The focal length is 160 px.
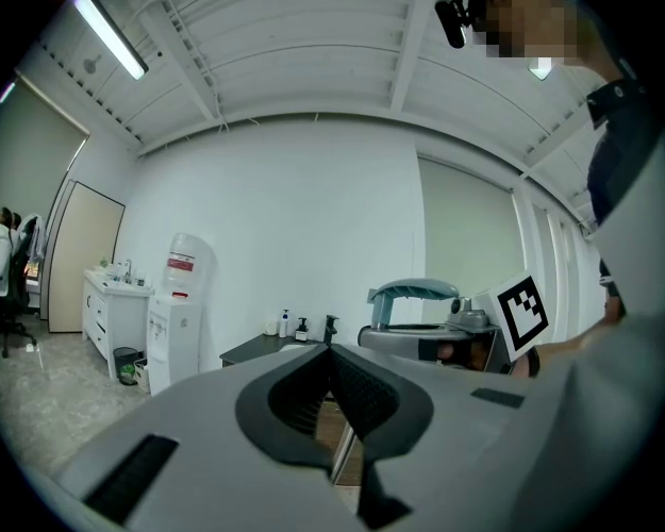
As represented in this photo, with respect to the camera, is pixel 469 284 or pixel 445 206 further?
pixel 445 206

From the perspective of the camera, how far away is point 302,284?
1.040 meters

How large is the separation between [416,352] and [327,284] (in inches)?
36.19

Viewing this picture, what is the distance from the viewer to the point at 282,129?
1324 millimetres

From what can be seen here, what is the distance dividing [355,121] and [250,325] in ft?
6.874

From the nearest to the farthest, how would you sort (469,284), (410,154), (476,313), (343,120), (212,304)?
(476,313)
(212,304)
(469,284)
(410,154)
(343,120)

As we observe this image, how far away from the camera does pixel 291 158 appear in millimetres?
1237

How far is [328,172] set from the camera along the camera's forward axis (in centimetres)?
119.5

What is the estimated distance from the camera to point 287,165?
122.0 centimetres

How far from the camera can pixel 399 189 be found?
1.159 meters

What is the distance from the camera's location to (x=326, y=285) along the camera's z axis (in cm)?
103.8

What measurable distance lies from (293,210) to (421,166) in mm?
1356

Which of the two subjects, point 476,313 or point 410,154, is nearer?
point 476,313

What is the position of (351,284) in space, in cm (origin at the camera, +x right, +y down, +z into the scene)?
(12.5, 12.1, 103.7)

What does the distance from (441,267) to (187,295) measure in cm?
193.0

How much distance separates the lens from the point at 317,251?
107.8 cm

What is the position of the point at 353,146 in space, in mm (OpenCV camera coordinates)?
(197, -1083, 1251)

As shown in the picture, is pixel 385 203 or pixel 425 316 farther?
pixel 385 203

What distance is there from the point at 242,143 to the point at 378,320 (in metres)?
2.037

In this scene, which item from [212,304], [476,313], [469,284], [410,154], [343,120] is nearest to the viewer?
[476,313]

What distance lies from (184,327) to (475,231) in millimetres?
2513

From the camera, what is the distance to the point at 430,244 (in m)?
1.197

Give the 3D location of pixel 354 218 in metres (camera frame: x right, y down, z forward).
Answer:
(0.160, -0.339, 1.117)
